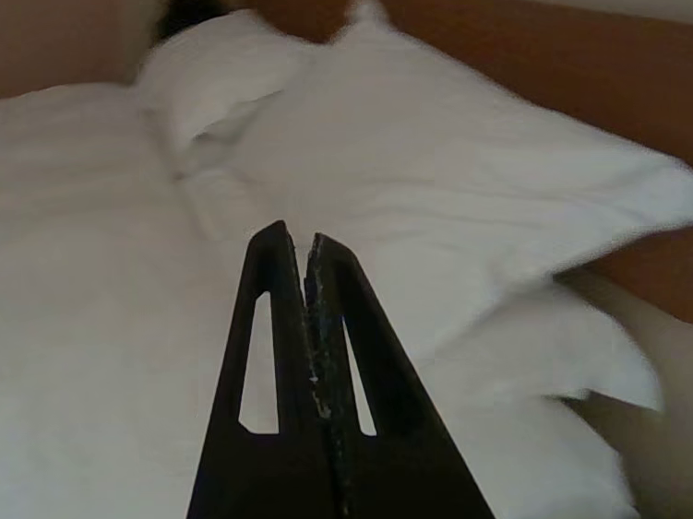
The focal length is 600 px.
point (204, 62) vs point (675, 335), which is further away
a) point (675, 335)
b) point (204, 62)
Answer:
b
If you measured from the camera, would point (155, 453) or point (668, 113) be closer?
a) point (155, 453)
b) point (668, 113)
Answer:
a
From point (675, 335), how far is point (619, 341)?
a) 10.6 cm
b) 6.4 cm
c) 17.5 cm
Answer:
b
What's the distance between point (671, 324) and point (155, 453)?
a) 9.9 cm
b) 18.8 cm
c) 35.8 cm
d) 68.1 cm
Answer:
d
Length of the straight line joining point (668, 113) and point (81, 179)?
a) 205.6 cm
b) 95.6 cm
c) 44.5 cm
Answer:
b
At what distance from the camera does point (671, 324) appear?
a) 41.6 cm
b) 171.2 cm
c) 84.4 cm
Answer:
c
I'd like the distance from the camera to point (81, 179).
a) 25.1 cm
b) 52.7 cm
c) 110.6 cm
d) 232.0 cm
Answer:
c
